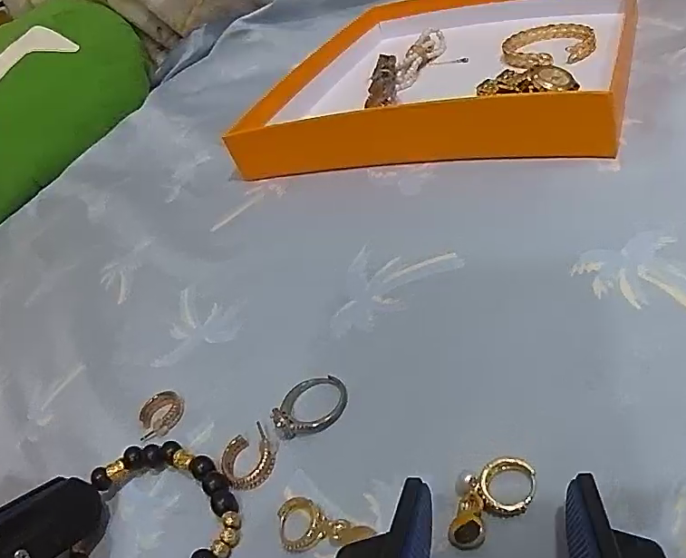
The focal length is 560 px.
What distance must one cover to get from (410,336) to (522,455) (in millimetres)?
59

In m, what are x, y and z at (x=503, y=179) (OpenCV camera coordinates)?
(0.065, -0.043, 0.225)

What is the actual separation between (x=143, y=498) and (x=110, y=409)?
5.5 centimetres

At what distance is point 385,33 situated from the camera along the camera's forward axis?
1.410 ft

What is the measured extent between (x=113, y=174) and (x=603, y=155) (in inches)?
15.03

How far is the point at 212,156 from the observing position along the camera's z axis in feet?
1.22

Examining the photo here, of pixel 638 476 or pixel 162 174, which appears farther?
pixel 162 174

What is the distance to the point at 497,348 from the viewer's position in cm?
15.9

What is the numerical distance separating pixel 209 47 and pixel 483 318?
584 millimetres

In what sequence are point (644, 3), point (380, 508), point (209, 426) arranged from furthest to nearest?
point (644, 3) → point (209, 426) → point (380, 508)

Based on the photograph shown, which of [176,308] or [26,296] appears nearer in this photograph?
[176,308]

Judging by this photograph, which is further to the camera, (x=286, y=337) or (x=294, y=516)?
(x=286, y=337)

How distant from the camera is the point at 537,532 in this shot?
113 mm

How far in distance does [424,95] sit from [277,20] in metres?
0.28

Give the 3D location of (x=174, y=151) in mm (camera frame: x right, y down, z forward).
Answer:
(-132, -98, 411)

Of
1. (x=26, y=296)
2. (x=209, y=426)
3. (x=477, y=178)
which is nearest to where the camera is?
(x=209, y=426)

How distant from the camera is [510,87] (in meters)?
0.28

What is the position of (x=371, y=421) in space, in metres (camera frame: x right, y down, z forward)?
(0.007, 0.040, 0.157)

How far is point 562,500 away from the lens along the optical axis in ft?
0.38

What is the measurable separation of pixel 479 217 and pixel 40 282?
0.31 m

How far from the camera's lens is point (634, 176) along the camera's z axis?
0.644 ft

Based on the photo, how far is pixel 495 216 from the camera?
0.21m

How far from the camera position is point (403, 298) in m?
0.19
